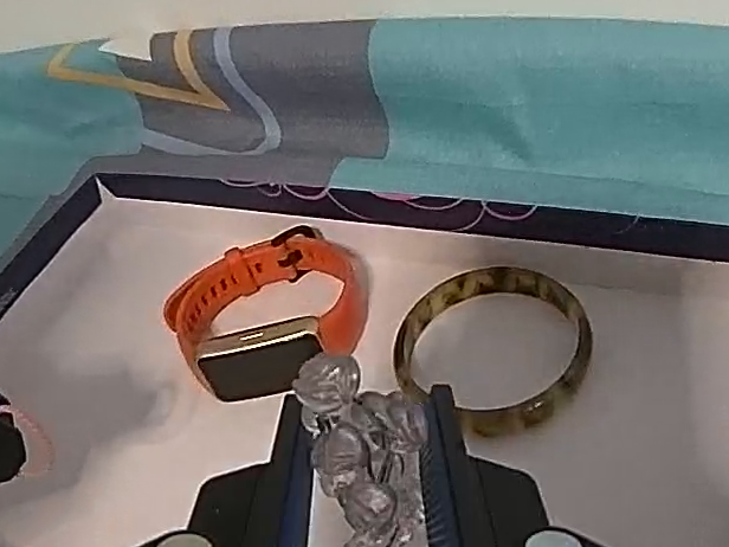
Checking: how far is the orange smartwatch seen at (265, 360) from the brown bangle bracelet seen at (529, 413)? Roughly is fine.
Roughly 8 centimetres
